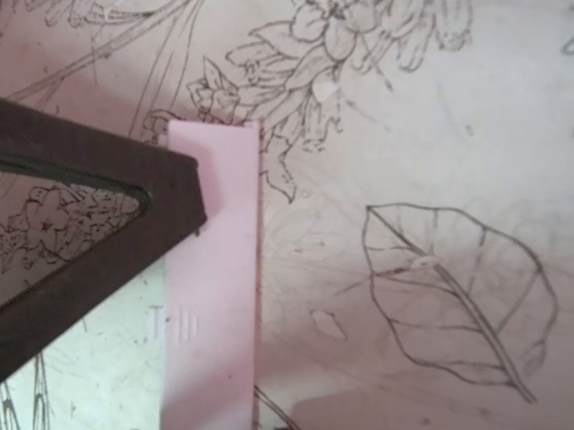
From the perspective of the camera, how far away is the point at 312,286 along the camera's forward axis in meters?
0.100

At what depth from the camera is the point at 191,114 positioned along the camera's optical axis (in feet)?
0.351

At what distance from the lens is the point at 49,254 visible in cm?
11.0

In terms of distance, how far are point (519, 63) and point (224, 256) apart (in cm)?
7.7

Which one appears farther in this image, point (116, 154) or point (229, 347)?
point (229, 347)

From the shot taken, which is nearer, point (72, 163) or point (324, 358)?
point (72, 163)

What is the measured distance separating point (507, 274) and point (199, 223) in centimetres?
6.9

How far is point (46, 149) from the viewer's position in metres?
0.062

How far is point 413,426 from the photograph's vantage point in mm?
95

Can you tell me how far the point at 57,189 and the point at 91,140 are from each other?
0.184ft

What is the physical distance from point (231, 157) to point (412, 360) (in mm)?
64

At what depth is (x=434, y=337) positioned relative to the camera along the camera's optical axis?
0.096 m

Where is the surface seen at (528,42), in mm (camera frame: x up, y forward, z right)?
(35, 98, 51)

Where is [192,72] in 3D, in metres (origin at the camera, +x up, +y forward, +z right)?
(0.038, 0.108, -0.028)

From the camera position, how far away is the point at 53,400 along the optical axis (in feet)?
0.349

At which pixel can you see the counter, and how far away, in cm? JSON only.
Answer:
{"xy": [494, 82], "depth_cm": 9.8}

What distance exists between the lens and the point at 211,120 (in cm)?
10.6

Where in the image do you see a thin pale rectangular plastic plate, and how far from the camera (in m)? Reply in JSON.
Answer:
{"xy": [211, 317], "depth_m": 0.095}
